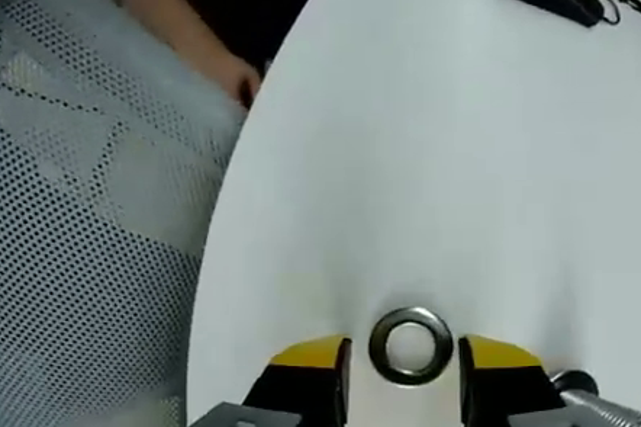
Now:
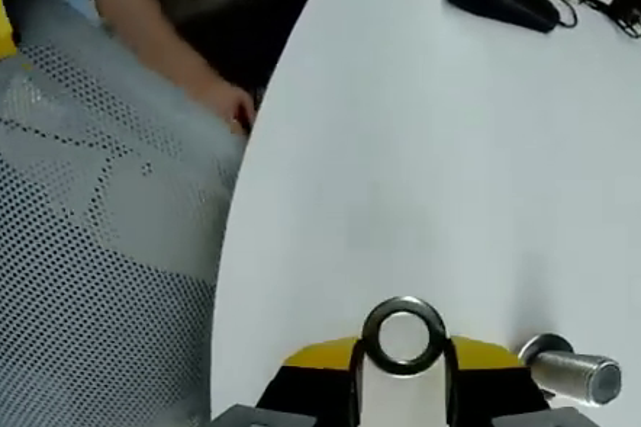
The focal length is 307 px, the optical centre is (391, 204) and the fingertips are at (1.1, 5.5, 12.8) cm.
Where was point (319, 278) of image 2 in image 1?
[315, 275]
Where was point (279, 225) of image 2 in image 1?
[274, 213]
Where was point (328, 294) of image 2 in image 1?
[324, 294]
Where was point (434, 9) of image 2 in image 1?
out of view
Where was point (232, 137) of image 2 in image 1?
[232, 112]
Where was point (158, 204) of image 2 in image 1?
[144, 176]
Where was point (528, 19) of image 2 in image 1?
[571, 10]
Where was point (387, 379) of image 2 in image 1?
[391, 388]
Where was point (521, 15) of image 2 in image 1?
[563, 4]
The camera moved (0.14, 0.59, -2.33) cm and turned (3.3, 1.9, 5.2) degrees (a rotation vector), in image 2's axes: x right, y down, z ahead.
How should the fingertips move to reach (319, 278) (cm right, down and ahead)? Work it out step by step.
In image 1: (315, 275)
Lens distortion: small
Without the rotation = (315, 275) rotated by (-3.3, -1.9, -5.2) degrees = (311, 302)
Parallax in y = 302 − 278 = 24 px
Pixels from centre = 302 − 204 = 98 px
Depth = (focal length × move down − pixels from centre × move ahead) / parallax = (307 × 0.59 − 98 × (-2.33)) / 24 = (181.13 − (-228.34)) / 24 = 409.47 / 24 = 17.1 cm
Right of the camera ≈ -4.1 cm
Down from the camera ≈ 4.3 cm
From the fingertips = (right, down, depth) − fingertips = (-4.1, 4.3, 17.1) − (1.1, 5.5, 12.8) = (-5.2, -1.2, 4.3) cm
Would closing now pinch that exact spot? no
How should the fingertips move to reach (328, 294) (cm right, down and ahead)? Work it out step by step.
In image 1: (324, 294)
Lens distortion: small
Without the rotation = (324, 294) rotated by (-3.3, -1.9, -5.2) degrees = (321, 321)
Parallax in y = 321 − 294 = 27 px
Pixels from centre = 321 − 204 = 117 px
Depth = (focal length × move down − pixels from centre × move ahead) / parallax = (307 × 0.59 − 117 × (-2.33)) / 27 = (181.13 − (-272.61)) / 27 = 453.74 / 27 = 16.8 cm
Right of the camera ≈ -3.6 cm
Down from the camera ≈ 5.1 cm
From the fingertips = (right, down, depth) − fingertips = (-3.6, 5.1, 16.8) − (1.1, 5.5, 12.8) = (-4.7, -0.4, 4.0) cm
Would closing now pinch that exact spot? no
